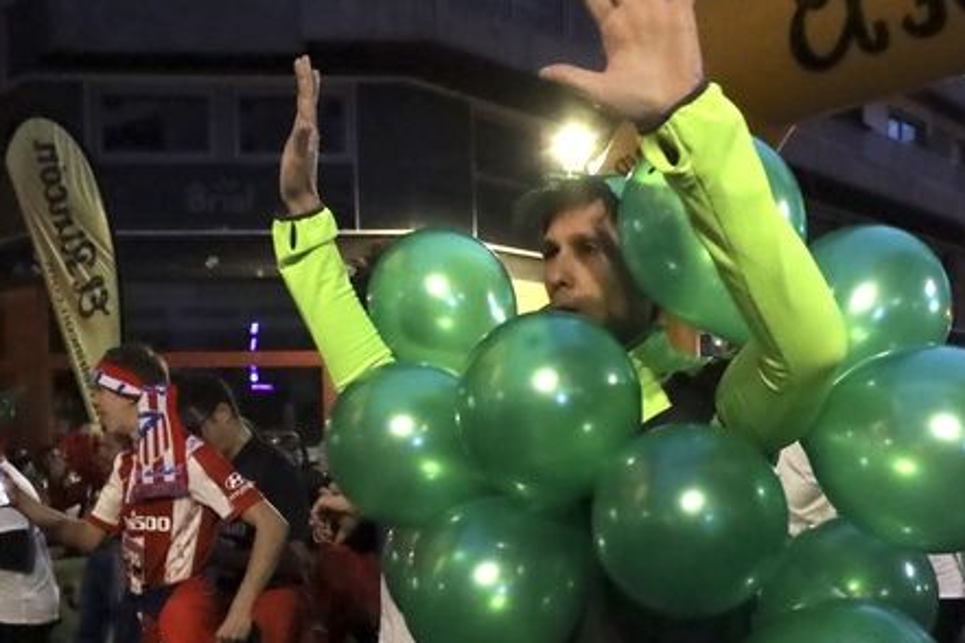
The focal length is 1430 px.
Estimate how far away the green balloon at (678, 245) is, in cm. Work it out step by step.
Endpoints: (635, 168), (731, 344)
True span ≈ 30.0 cm
Apparent span = √((731 − 635)² + (344 − 168)²) = 200 px
Depth = focal length × true span / apparent span = 1430 × 30.0 / 200 = 214.5 cm
